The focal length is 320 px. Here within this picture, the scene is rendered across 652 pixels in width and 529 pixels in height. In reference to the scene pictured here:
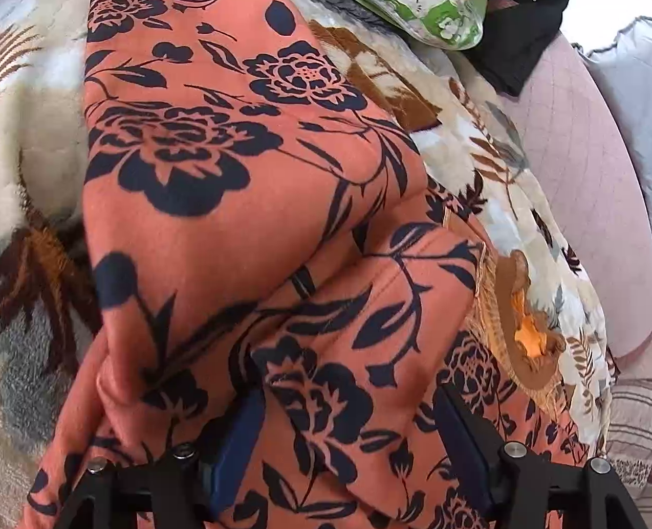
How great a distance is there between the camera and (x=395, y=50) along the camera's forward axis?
0.849 ft

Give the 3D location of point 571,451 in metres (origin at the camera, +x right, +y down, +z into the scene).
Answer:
(0.289, 0.209, 0.233)

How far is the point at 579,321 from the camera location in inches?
14.41

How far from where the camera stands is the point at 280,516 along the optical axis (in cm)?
8.8

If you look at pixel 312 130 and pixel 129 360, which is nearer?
pixel 129 360

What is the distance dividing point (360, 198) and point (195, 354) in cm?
7.4

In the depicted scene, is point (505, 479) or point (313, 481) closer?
point (505, 479)

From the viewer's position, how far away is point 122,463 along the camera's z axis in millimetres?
69

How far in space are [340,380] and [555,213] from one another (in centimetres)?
43.2

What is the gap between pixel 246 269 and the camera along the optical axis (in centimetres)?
7.2

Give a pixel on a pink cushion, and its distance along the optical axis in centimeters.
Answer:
[579,171], 32.1 centimeters

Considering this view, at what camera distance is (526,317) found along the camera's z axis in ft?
0.783

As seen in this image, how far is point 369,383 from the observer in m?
0.116

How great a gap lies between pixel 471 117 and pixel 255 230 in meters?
0.316

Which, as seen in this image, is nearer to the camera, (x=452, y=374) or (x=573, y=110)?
(x=452, y=374)

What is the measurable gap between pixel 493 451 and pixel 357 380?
61 mm

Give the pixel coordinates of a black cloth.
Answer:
(527, 32)

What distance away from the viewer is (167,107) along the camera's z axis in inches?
4.08

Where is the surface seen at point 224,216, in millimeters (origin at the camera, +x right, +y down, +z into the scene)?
(-23, -11, 68)
